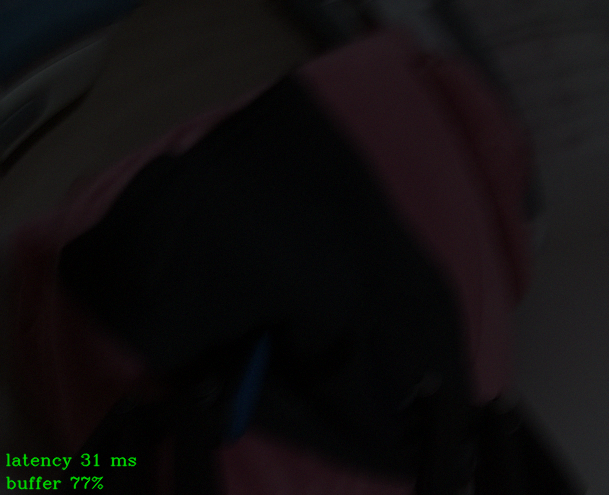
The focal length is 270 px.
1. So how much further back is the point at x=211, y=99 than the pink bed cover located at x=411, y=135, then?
Close to 10.7 in.
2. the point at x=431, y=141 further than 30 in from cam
no
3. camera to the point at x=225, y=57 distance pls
Roughly 31.0 in from the viewpoint.
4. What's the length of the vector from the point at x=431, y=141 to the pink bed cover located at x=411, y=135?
About 5.3 in.
